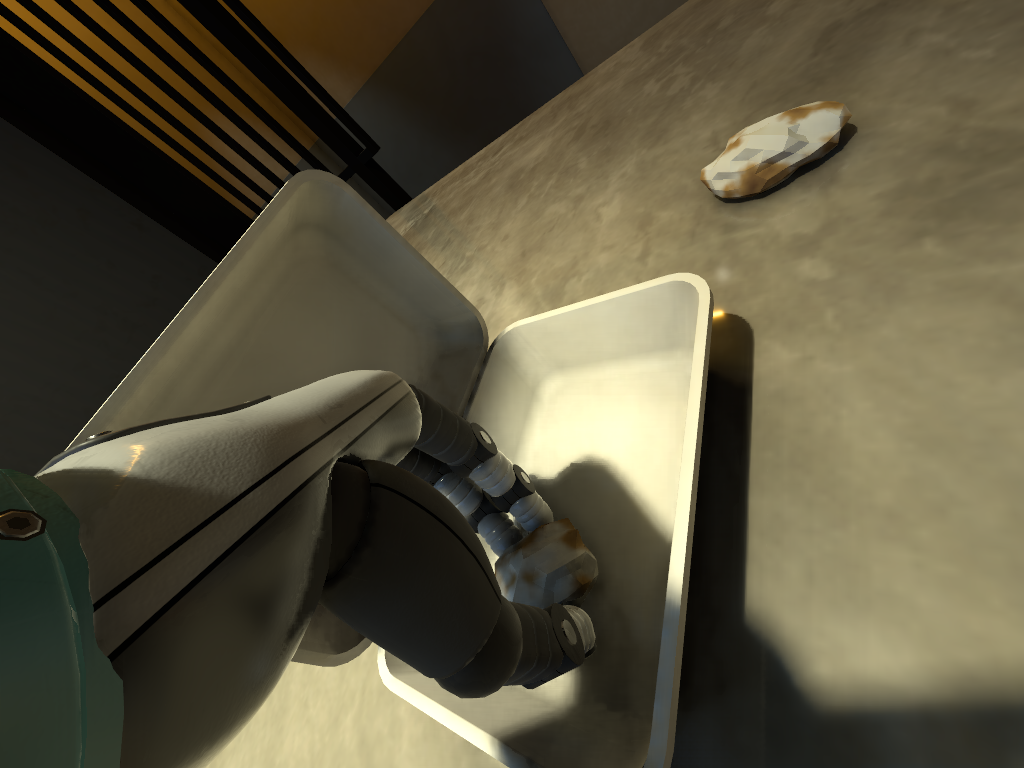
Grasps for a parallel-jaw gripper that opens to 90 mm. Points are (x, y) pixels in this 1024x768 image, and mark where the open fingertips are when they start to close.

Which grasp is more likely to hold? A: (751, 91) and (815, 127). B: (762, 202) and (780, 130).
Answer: B

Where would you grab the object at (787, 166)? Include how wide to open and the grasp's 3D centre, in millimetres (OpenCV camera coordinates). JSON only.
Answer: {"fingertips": [[689, 205], [875, 102]], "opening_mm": 88, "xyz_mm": [137, -118, 229]}

